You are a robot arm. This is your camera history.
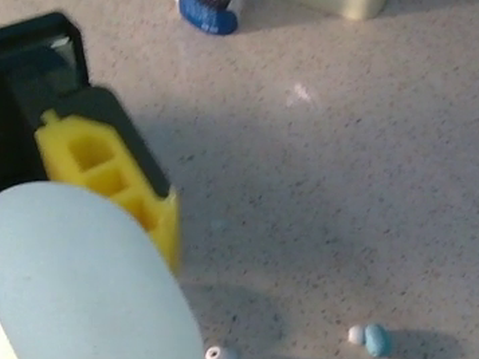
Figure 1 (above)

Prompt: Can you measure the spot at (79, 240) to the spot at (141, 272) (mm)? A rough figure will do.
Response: 15 millimetres

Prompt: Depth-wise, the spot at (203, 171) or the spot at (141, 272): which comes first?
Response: the spot at (141, 272)

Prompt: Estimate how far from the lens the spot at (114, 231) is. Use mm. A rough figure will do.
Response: 122 millimetres

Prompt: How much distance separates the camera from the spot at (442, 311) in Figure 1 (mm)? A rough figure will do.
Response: 333 millimetres

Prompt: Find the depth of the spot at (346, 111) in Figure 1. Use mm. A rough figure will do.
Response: 444 millimetres

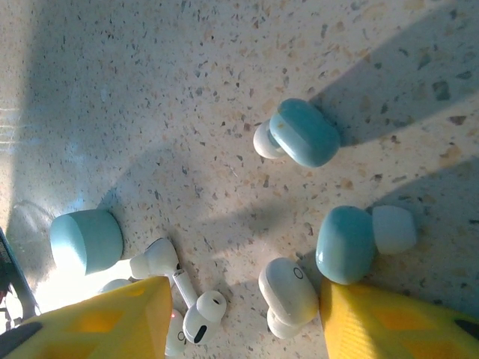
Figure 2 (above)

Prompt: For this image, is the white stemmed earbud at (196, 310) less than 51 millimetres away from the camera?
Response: no

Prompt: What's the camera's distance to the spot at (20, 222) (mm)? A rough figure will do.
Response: 337 millimetres

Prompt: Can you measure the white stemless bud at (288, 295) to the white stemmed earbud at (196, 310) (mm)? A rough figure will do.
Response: 50 millimetres

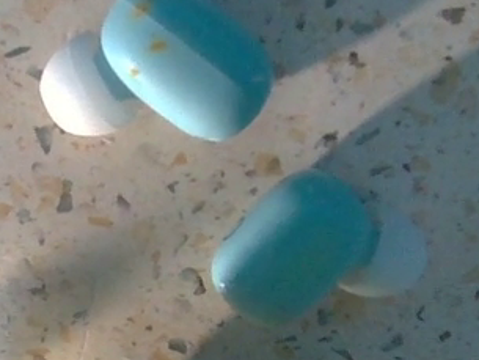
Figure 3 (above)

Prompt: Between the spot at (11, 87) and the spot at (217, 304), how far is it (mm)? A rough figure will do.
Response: 42 millimetres

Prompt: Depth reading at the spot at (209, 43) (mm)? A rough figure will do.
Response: 69 millimetres

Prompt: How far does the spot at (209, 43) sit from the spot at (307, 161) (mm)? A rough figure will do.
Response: 25 millimetres

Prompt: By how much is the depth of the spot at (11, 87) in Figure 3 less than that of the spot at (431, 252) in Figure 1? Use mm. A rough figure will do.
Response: 281 millimetres

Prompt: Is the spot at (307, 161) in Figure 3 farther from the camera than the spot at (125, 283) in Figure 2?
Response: no

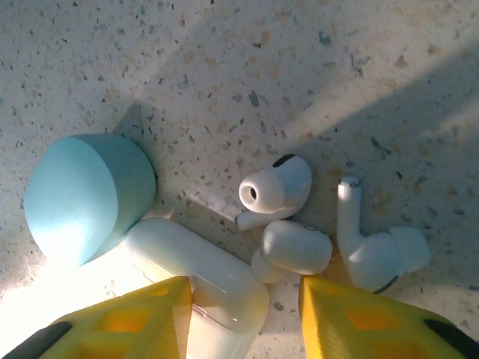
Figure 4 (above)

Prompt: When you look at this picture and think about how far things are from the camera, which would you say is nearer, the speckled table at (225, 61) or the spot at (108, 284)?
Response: the speckled table at (225, 61)

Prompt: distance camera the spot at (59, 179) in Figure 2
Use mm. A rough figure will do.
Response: 237 millimetres

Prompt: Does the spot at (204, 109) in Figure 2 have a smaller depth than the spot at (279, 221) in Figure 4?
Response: no

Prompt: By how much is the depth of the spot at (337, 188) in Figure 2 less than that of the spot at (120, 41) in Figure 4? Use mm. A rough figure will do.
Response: 22 millimetres

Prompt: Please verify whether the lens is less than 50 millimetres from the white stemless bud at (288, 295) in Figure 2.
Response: no

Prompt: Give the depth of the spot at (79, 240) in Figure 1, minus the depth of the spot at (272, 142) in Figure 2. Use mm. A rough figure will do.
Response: 27 millimetres

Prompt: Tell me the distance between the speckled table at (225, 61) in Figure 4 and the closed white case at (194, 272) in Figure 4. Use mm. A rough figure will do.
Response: 71 millimetres

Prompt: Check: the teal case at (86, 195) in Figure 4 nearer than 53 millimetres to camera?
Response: no

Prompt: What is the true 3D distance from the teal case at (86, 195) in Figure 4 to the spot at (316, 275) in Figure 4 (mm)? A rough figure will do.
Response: 82 millimetres

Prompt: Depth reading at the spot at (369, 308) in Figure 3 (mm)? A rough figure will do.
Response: 92 millimetres

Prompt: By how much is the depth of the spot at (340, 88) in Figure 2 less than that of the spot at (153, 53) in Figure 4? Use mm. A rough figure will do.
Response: 22 millimetres

